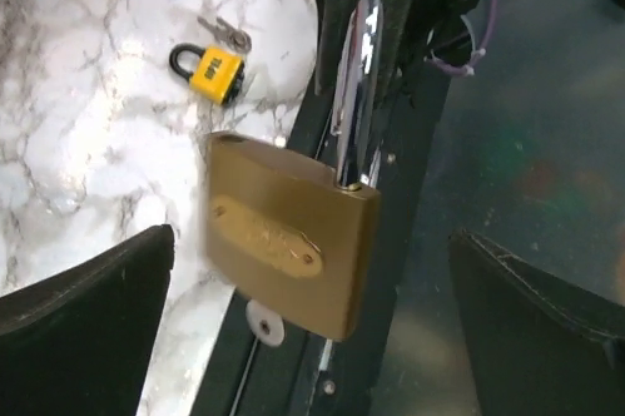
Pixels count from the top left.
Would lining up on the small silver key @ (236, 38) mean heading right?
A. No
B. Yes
A.
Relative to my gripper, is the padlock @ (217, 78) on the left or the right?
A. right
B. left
B.
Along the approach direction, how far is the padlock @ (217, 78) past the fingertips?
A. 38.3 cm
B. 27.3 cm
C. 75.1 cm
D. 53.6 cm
B.
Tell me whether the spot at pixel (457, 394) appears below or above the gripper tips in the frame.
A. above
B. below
B.
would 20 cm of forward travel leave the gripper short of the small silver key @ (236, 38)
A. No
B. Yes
B.
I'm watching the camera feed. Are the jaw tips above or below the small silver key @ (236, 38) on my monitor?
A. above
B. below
B.
